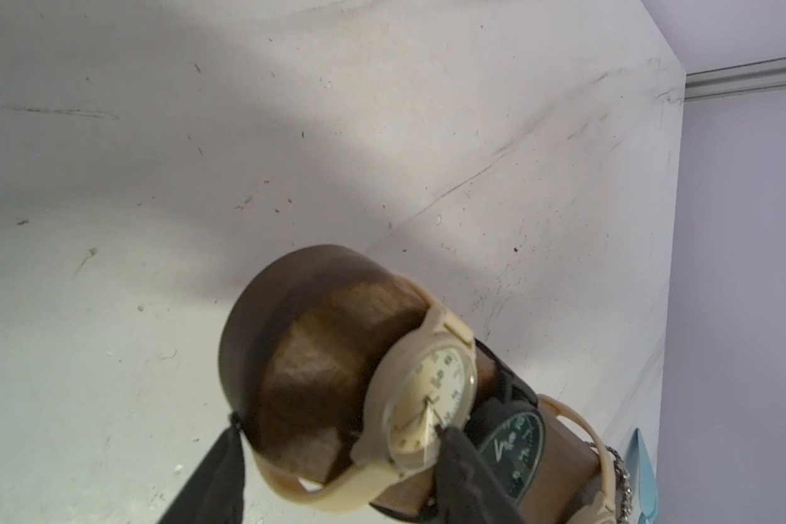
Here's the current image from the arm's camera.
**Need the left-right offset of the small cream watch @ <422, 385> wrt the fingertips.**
right 1.6 cm

